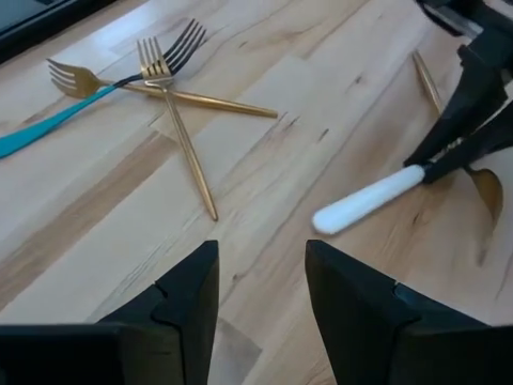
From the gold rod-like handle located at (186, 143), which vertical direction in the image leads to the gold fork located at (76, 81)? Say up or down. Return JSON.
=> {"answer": "up"}
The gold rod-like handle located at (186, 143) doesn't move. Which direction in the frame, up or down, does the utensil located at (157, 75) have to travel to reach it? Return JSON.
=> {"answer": "down"}
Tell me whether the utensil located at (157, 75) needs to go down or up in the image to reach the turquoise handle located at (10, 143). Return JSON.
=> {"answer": "down"}
